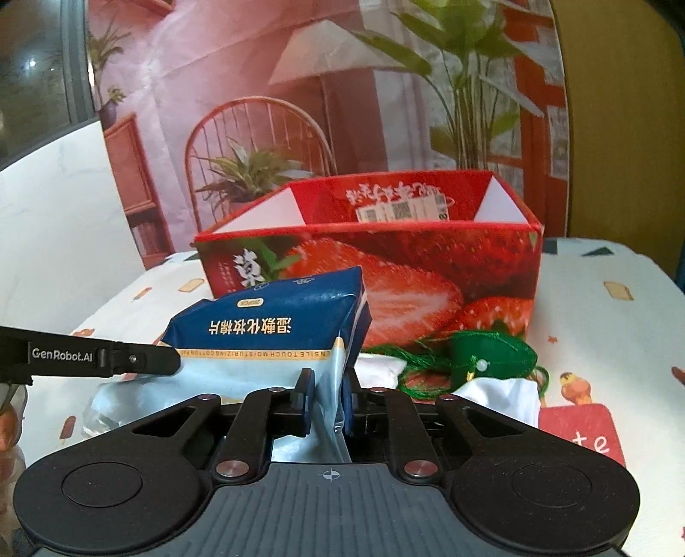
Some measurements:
Q1. From where this photo was taken, how far away is point <162, 134>? No need to be exact.
A1. 712 mm

Q2. What's the z-distance of point <413, 322> from the camera? No need to be exact.
A2. 261 mm

Q3. Can you tell how far point <304, 123> is from the camera? No need to be exact.
A3. 613 mm

Q4. How far away does point <309, 40> sit from the point where this was shot? No need to be exact.
A4. 500 mm

